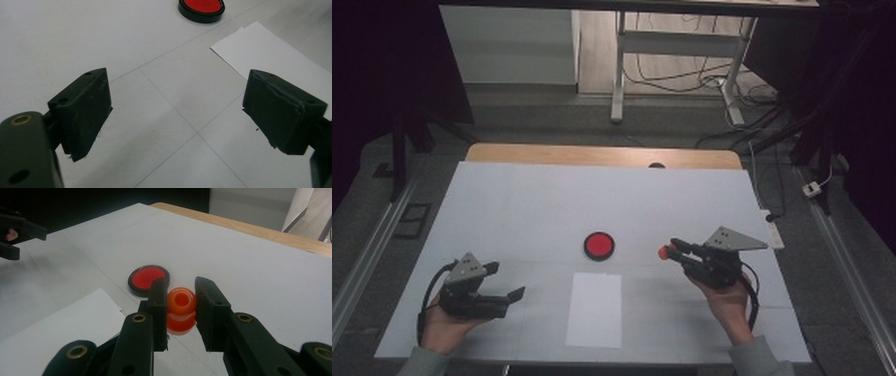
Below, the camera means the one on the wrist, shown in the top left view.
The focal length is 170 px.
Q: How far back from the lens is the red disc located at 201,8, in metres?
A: 0.24 m
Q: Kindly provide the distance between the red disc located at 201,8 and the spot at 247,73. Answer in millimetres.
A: 113 mm
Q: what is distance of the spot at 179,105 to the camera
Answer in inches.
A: 7 in
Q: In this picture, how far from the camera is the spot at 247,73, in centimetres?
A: 20 cm
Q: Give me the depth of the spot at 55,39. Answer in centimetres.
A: 19 cm
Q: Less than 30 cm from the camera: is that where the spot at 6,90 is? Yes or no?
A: yes
